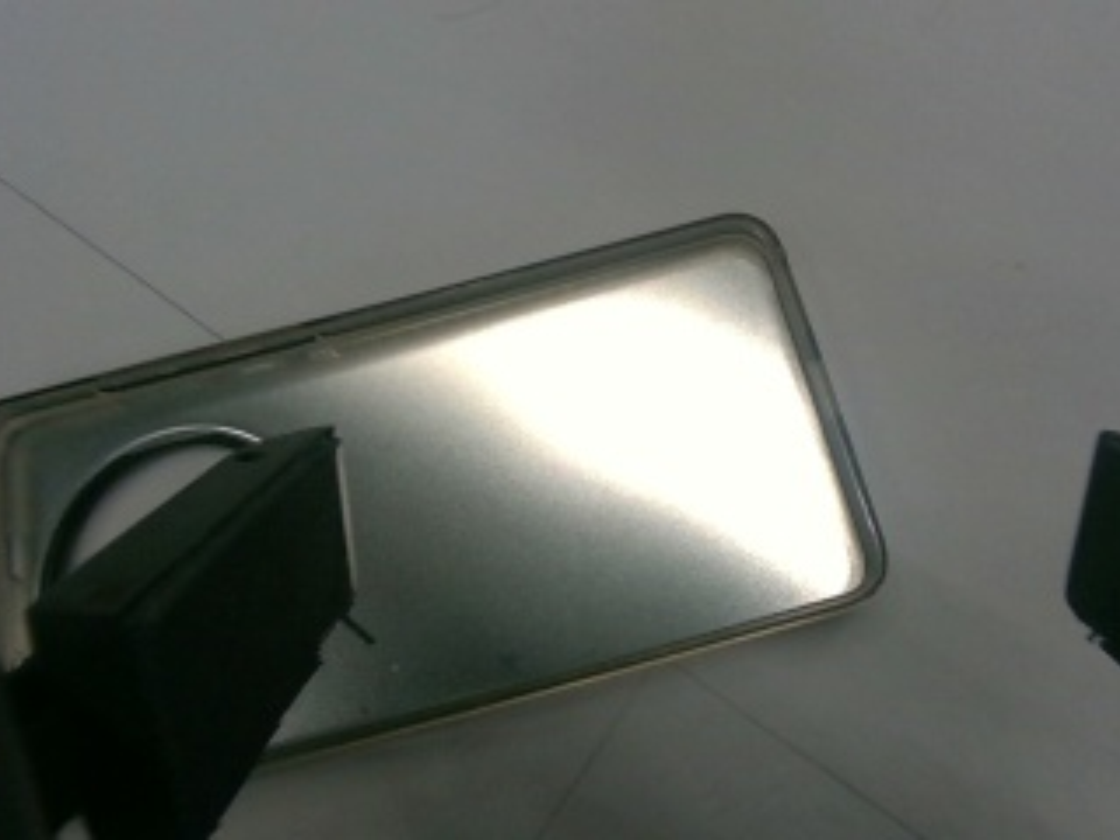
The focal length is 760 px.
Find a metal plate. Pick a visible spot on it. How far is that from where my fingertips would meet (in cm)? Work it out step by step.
Where the fingertips would meet: at (695, 463), depth ≈ 11.2 cm
Metal plate: at (607, 498), depth ≈ 14.9 cm
Ahead = object depth − fingertip depth = 14.9 − 11.2 = 3.7 cm
Right of the fingertips ≈ -1.4 cm
Down from the fingertips ≈ 0.9 cm
Straight-line distance = √(ahead² + right² + down²) = √(3.7² + (-1.4)² + 0.9²) = 4.1 cm
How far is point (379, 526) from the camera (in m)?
0.15
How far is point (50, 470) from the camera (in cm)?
15.8
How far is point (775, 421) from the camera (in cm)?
15.0
